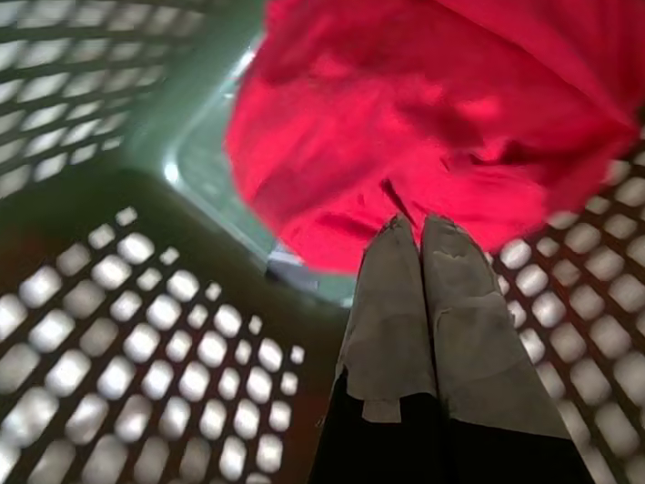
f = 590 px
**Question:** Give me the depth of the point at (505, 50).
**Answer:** Around 326 mm

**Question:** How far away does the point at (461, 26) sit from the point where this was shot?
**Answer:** Around 325 mm

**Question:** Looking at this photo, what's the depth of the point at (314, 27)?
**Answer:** Around 334 mm

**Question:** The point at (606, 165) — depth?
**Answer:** Around 334 mm

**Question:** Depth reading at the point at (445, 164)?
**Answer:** Around 338 mm

